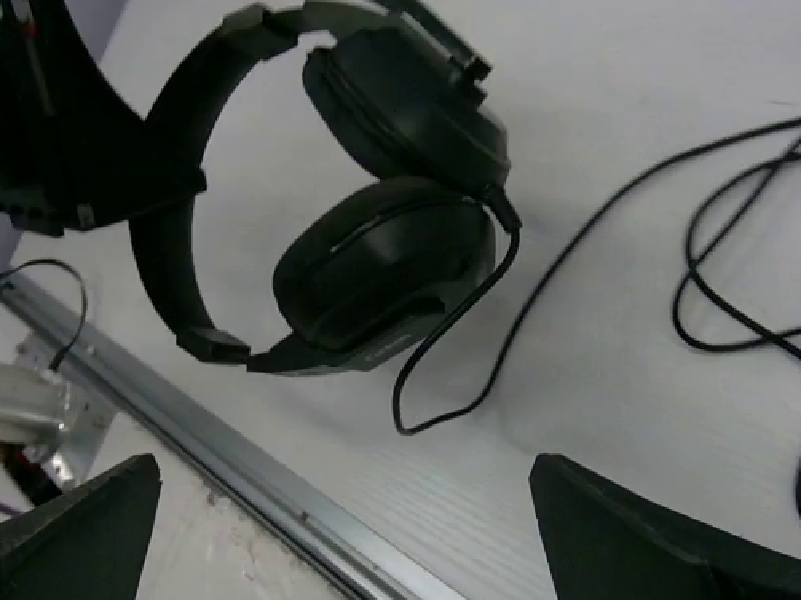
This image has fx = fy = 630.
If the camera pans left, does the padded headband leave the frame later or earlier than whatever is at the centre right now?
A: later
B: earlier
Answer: A
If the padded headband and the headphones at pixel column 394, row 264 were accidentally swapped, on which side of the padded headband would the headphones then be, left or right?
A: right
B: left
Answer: B
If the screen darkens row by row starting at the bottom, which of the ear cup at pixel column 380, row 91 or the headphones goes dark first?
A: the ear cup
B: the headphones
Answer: B
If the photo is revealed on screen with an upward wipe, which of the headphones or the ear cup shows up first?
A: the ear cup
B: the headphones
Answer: B
